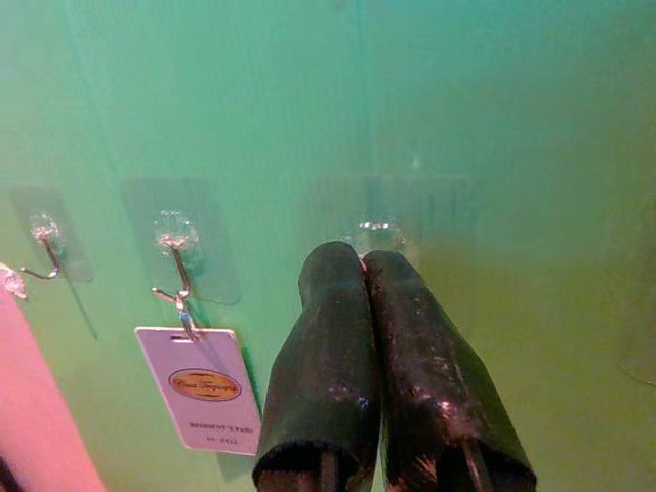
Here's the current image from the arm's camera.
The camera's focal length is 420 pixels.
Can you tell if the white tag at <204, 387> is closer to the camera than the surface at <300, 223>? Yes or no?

No.

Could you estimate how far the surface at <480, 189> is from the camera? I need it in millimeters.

113 millimeters.

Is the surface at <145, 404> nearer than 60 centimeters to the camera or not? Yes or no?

Yes.

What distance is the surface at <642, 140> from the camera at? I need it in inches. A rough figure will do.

4 inches.

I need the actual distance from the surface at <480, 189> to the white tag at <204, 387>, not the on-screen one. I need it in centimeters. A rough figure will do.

16 centimeters.

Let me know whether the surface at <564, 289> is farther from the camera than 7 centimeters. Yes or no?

Yes.

